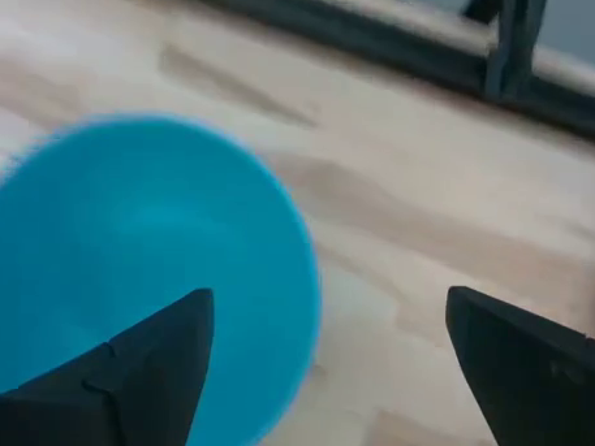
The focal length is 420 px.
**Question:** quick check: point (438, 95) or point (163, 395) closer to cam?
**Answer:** Between point (438, 95) and point (163, 395), the one more in the foreground is point (163, 395).

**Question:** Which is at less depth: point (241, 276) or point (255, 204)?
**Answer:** In the comparison between point (241, 276) and point (255, 204), the closer to the camera is point (255, 204).

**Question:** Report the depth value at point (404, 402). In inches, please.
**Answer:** In camera coordinates, point (404, 402) has a depth of 9.2 inches.

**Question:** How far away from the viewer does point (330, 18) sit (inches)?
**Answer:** In this image, the depth of point (330, 18) is roughly 9.7 inches.

